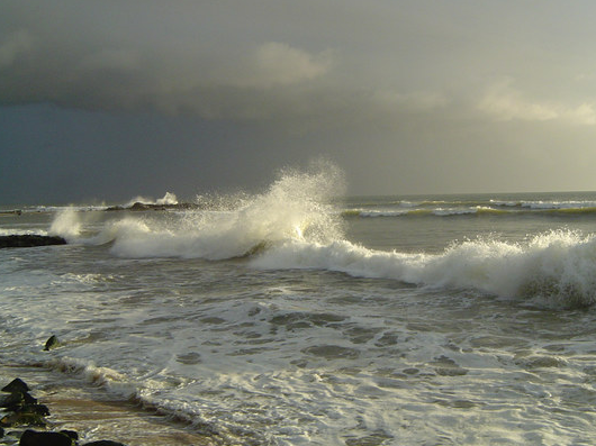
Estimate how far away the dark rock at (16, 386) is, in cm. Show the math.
Endpoints: (1, 390), (30, 389)
True size ≈ 28.3 cm
Size in the image = sqrt((30 - 1)^2 + (390 - 389)^2) = 29 px
Focal length ≈ 530 px
Depth = focal length * true size / size in the image = 530 * 28.3 / 29 = 517.2 cm
